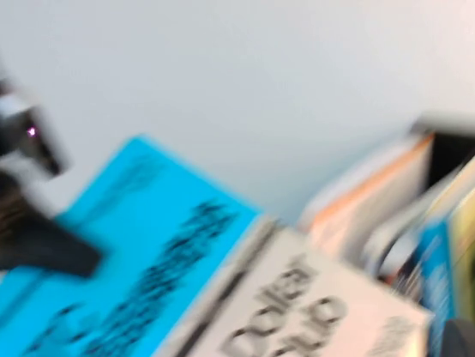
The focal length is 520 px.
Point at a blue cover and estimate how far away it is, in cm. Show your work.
Location: (435, 257)
Opposite edges: (422, 299), (453, 296)
Size in pixels = √((453 − 422)² + (299 − 296)²) = 31 px
Real size ≈ 2.3 cm
Distance from the camera = focal length × real size ÷ size in pixels = 520 × 2.3 ÷ 31 = 38.6 cm
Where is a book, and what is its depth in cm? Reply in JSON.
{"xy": [338, 220], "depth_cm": 43.7}
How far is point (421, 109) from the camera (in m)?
0.575
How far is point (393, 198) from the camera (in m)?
0.504
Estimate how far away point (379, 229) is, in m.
0.496
